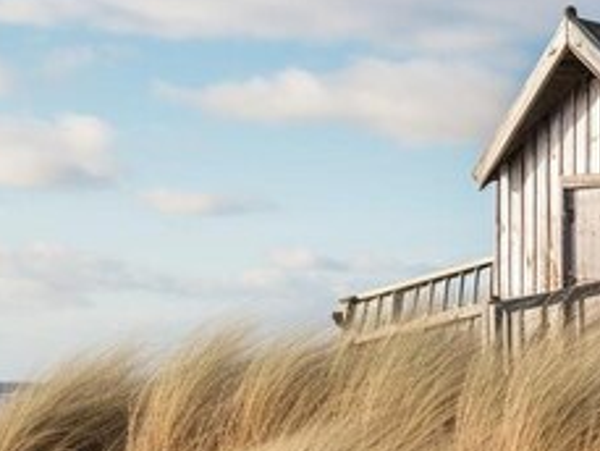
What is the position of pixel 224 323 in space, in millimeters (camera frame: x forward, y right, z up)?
(10699, -536, -696)

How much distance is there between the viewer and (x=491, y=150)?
14.9m

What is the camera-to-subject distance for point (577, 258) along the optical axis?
47.0ft

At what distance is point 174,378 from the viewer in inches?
384

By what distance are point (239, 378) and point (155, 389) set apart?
61 centimetres

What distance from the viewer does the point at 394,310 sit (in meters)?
15.1

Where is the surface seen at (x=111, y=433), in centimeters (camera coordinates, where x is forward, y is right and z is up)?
(1051, -131, -145)

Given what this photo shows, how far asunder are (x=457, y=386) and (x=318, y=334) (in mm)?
2417

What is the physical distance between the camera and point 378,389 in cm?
816

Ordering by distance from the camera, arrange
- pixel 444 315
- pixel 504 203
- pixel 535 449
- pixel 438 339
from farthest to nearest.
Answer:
pixel 504 203 → pixel 444 315 → pixel 438 339 → pixel 535 449

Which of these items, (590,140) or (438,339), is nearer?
(438,339)

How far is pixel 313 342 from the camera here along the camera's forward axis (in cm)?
1051

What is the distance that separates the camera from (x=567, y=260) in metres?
14.4

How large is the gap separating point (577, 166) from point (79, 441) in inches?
235

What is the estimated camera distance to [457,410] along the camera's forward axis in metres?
7.43

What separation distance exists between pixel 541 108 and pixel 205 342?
18.1 ft

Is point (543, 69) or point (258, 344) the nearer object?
point (258, 344)

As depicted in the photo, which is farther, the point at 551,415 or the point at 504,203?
the point at 504,203

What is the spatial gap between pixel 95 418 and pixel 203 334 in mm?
935

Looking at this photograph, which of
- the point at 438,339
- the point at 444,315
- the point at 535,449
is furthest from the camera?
the point at 444,315

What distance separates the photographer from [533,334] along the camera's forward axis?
34.3 feet

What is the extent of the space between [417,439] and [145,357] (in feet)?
13.1

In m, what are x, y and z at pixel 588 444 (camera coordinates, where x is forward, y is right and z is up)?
(5.88, 1.13, -0.86)
